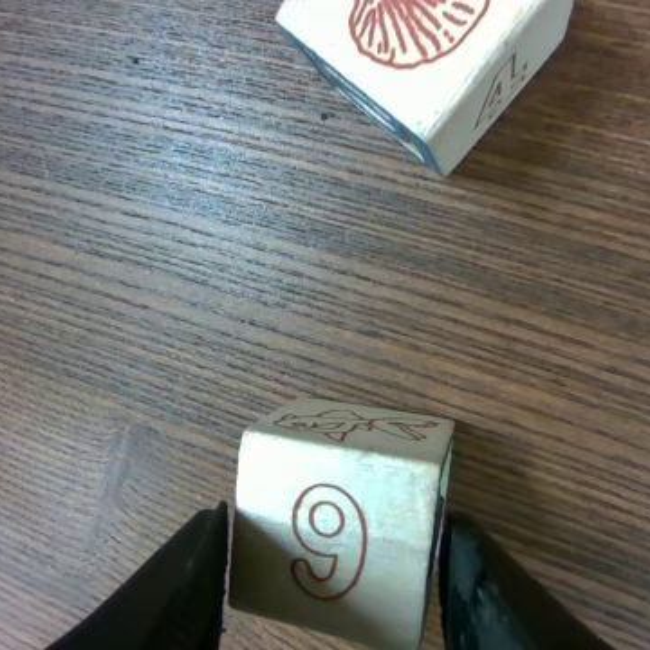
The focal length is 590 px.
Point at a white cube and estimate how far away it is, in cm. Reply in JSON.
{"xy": [342, 486], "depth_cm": 8.6}
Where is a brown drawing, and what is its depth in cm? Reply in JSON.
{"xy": [408, 33], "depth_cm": 8.5}
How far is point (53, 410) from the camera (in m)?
0.142
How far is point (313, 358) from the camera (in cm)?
12.3
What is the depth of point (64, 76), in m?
0.135
